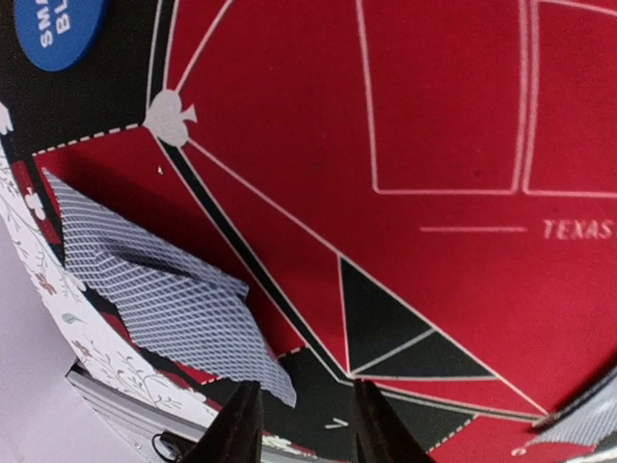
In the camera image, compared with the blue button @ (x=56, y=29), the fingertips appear lower.
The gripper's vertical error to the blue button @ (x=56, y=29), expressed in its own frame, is 4 in up.
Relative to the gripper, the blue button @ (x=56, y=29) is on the left.
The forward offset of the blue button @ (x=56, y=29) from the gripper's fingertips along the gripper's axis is 1 in.
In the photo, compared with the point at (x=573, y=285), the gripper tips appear lower.
